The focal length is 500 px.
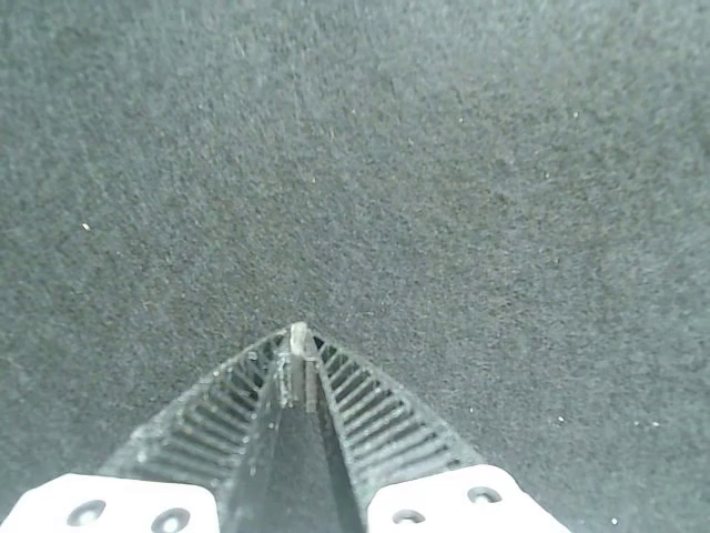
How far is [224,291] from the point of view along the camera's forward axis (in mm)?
144

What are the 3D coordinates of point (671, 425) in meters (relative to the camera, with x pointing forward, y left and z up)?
(0.145, -0.093, -0.047)

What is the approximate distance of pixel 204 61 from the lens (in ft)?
0.47

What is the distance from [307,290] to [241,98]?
5.8 cm

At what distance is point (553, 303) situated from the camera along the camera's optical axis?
0.14 m

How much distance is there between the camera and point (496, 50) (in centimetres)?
14.4

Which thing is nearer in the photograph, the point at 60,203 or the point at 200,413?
the point at 200,413

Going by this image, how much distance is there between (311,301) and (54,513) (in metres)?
0.08

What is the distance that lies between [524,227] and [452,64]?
0.166ft

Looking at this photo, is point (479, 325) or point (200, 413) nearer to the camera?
point (200, 413)

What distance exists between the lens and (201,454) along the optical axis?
0.09 meters

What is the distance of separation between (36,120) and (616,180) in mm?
166

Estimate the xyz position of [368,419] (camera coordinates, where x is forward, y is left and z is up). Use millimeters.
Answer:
(94, -4, -30)

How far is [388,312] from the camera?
145 millimetres

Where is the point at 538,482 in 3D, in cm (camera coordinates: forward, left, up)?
(14.5, -5.5, -6.4)

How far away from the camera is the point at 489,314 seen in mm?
145

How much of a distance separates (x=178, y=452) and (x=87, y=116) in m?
0.10

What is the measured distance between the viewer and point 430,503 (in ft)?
0.25

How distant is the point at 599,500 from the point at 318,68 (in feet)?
0.48

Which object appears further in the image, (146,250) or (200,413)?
(146,250)

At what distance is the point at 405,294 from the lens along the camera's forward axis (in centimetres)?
14.5
